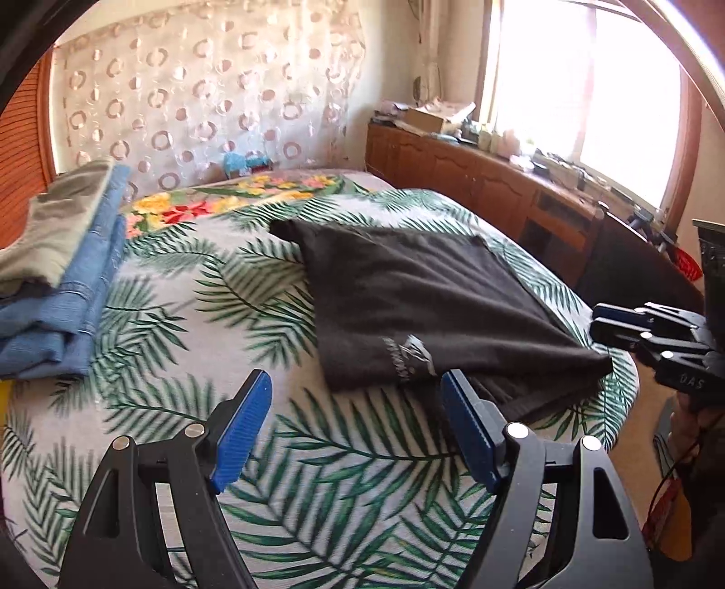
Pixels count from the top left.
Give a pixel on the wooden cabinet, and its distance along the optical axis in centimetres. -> column 499, row 181, 116.8cm
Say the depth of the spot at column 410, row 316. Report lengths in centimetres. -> 20.4
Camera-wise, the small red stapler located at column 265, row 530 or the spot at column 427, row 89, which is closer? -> No small red stapler visible
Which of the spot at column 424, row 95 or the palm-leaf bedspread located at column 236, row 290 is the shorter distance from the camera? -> palm-leaf bedspread located at column 236, row 290
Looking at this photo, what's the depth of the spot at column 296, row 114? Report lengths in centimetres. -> 159.1
